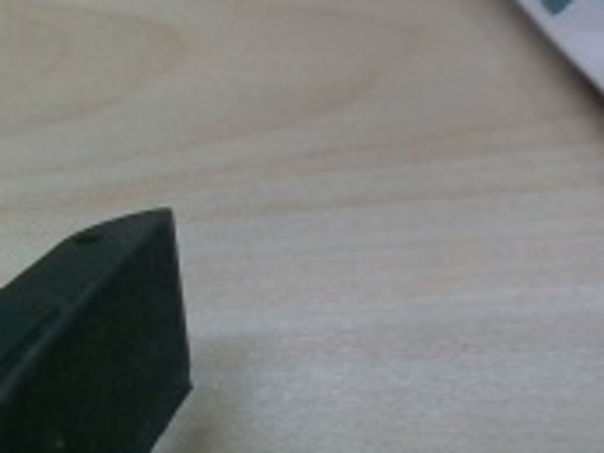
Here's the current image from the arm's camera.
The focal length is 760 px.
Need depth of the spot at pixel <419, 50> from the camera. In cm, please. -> About 13.9 centimetres
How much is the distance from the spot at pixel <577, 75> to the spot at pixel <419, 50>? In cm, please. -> About 3.0 centimetres
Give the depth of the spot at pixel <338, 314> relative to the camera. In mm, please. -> About 116 millimetres
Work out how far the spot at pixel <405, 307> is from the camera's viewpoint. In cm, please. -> About 11.6 centimetres
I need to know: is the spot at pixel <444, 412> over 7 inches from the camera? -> No
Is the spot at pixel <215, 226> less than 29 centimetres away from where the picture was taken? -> Yes
